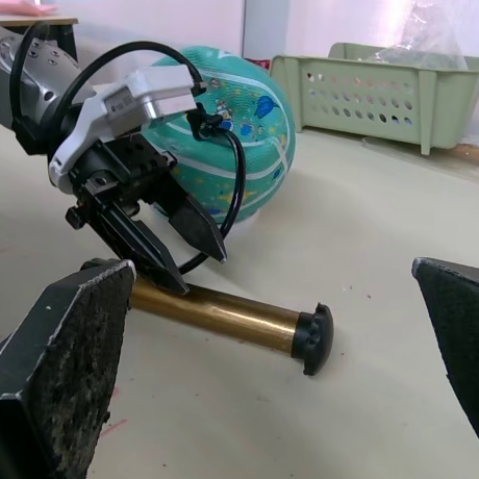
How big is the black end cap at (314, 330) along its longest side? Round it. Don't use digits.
five centimetres
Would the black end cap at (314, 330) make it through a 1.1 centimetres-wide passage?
no
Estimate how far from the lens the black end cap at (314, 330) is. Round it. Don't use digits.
twenty-six centimetres
